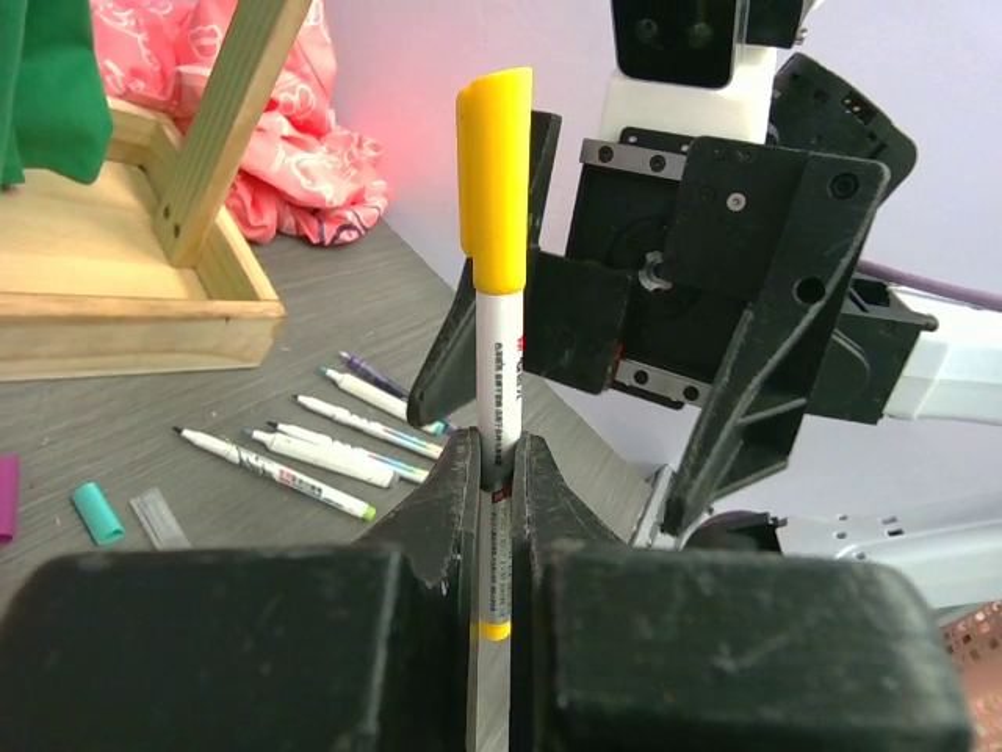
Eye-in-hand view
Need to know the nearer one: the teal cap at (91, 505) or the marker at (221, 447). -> The nearer one is the teal cap.
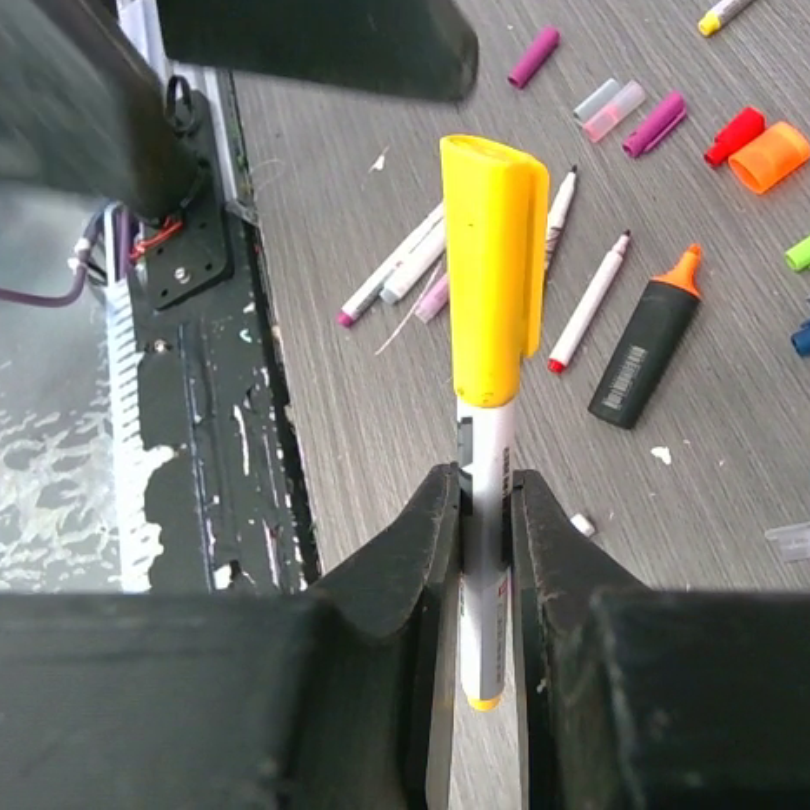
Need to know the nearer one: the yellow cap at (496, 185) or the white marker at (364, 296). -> The nearer one is the yellow cap.
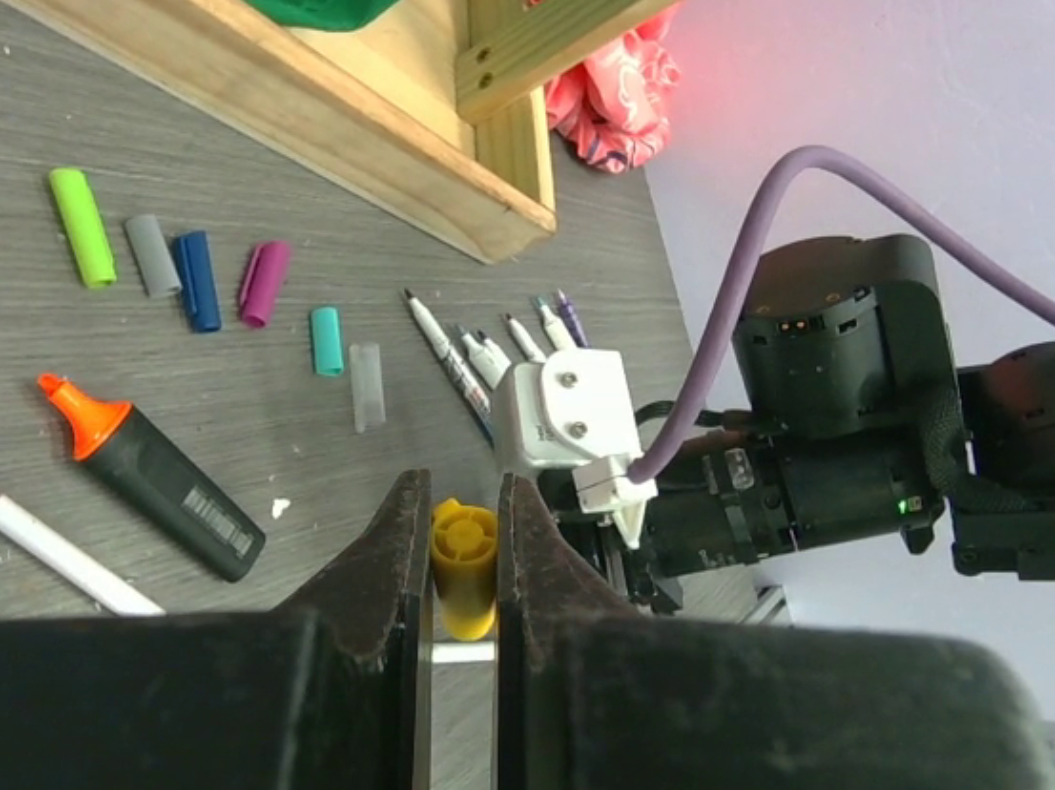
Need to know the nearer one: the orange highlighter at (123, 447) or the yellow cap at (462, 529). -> The nearer one is the yellow cap.
